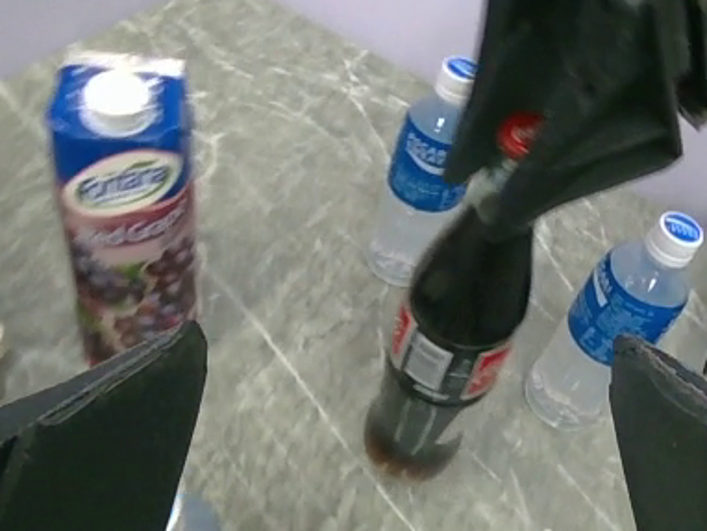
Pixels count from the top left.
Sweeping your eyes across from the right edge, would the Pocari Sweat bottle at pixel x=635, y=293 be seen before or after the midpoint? Before
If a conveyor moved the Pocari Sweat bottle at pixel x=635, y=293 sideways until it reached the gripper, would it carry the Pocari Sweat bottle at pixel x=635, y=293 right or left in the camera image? Left
